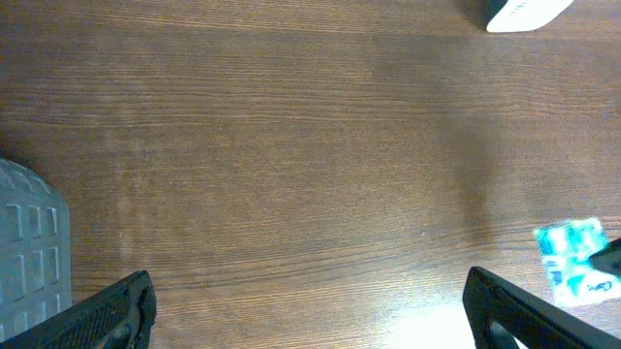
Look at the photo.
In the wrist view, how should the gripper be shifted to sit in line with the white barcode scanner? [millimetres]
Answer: Right 246 millimeters / up 81 millimeters.
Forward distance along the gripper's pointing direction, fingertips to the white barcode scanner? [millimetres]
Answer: 347 millimeters.
